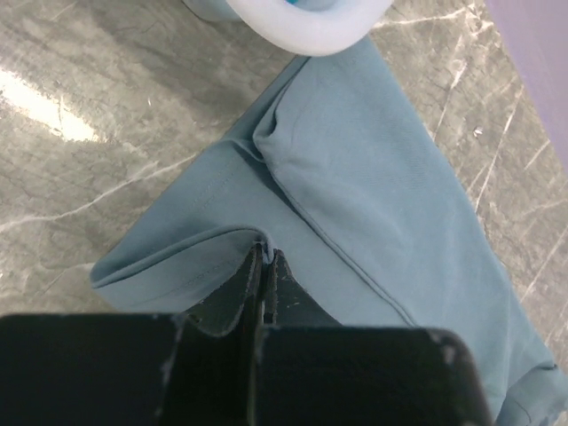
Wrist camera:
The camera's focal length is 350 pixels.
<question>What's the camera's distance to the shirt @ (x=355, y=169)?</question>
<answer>26.2 centimetres</answer>
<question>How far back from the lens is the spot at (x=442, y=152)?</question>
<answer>31.7 centimetres</answer>
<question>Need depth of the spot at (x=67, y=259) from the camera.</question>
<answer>17.9 centimetres</answer>
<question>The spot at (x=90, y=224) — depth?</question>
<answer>18.2 centimetres</answer>
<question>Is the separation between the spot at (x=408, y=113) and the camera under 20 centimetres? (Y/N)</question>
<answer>N</answer>
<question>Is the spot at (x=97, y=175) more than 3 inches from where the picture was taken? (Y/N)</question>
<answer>Y</answer>
